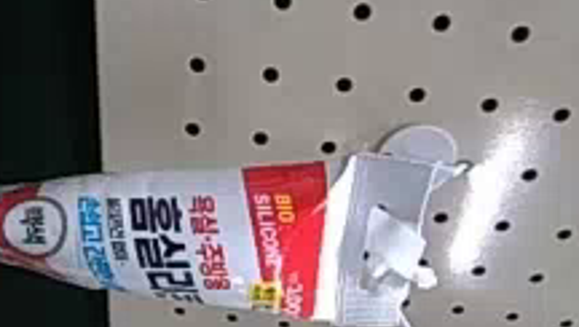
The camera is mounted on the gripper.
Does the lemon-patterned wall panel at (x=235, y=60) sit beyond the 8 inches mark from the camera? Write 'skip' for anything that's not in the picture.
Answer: skip
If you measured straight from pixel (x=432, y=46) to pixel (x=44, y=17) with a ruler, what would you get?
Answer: 6.2 inches
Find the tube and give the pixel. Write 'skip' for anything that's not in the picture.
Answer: (x=156, y=239)
